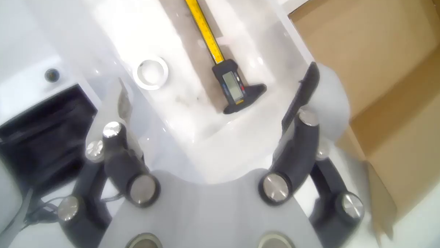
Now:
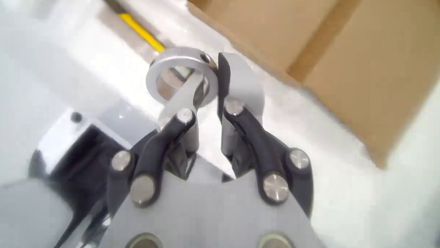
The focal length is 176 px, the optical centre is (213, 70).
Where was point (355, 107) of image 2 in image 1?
[390, 190]
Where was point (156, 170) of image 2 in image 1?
on the gripper
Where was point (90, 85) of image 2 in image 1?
[109, 63]
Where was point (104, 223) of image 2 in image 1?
[44, 201]
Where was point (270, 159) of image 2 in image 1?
on the gripper
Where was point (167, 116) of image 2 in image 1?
moved
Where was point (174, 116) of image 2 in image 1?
moved
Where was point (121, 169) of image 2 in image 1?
on the gripper
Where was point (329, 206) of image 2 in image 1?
out of view
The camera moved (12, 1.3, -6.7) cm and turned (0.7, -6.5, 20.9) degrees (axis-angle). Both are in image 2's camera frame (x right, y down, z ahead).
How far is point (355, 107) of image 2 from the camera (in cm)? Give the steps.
Same point in image 1: (390, 190)
Lens distortion: too large to triangulate
Estimated depth ≈ 27.2 cm
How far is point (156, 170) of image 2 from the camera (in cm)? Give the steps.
Same point in image 1: it moves with the camera, so can't triangulate
Estimated depth ≈ 6.4 cm
